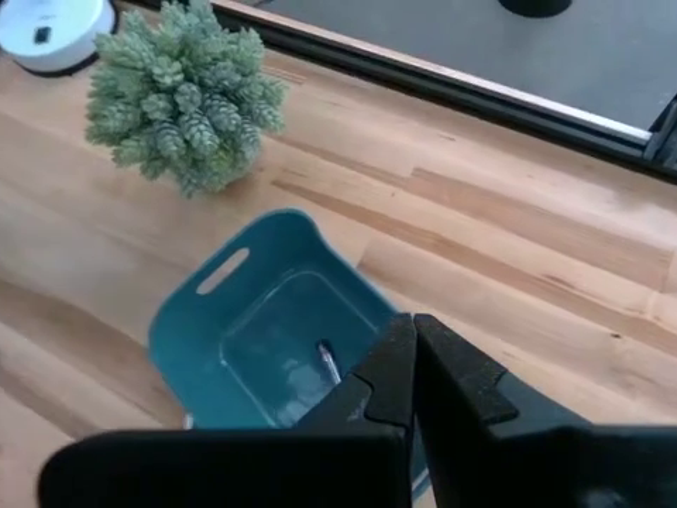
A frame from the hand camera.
The range from the camera to the surface at column 343, row 342 is 14.8 inches.
From where the picture was taken, the surface at column 124, row 364 is about 16.0 inches away.
The surface at column 213, row 321 is at a depth of 14.7 inches.
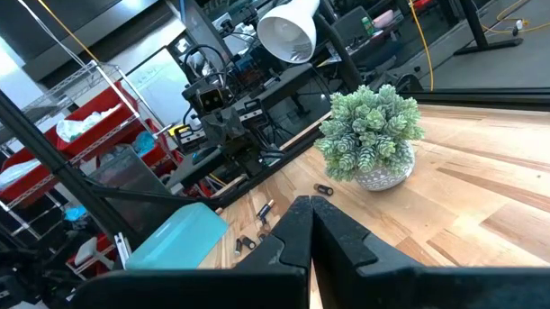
The range from the camera to the surface at column 275, row 29 is 24.4 inches.
From where the picture was taken, the surface at column 382, row 36 is about 106.6 inches away.
The surface at column 449, row 236 is at a depth of 11.3 inches.
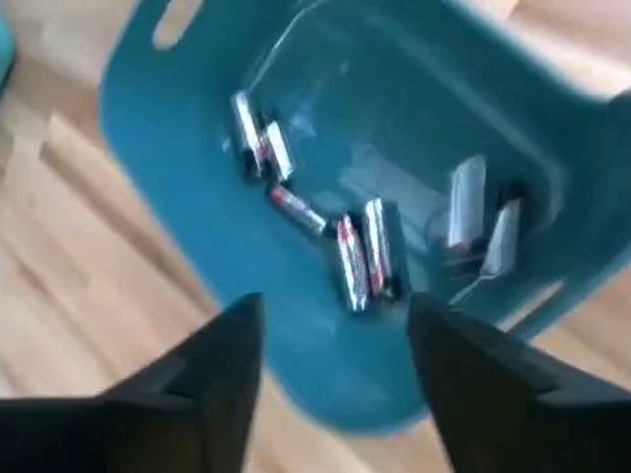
The range from the camera to the surface at column 97, row 280 is 13.1 inches.
From where the picture was taken, the surface at column 142, row 41 is about 8.1 inches away.
The surface at column 111, row 365 is at a depth of 12.8 inches.
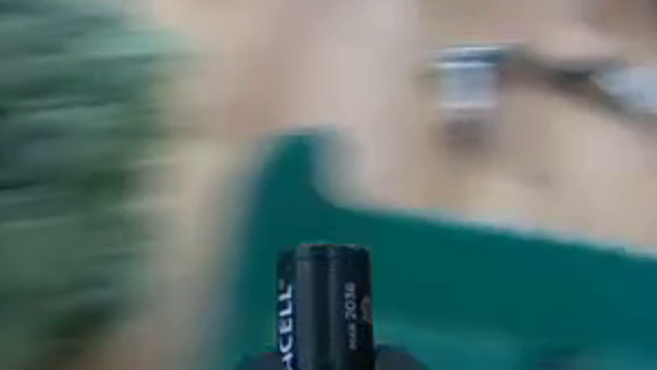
The range from the camera to the surface at column 522, row 253 is 9.7 inches.
From where the picture was taken, the surface at column 28, row 21 is about 6.2 inches away.
The surface at column 434, row 321 is at a depth of 10.2 inches.
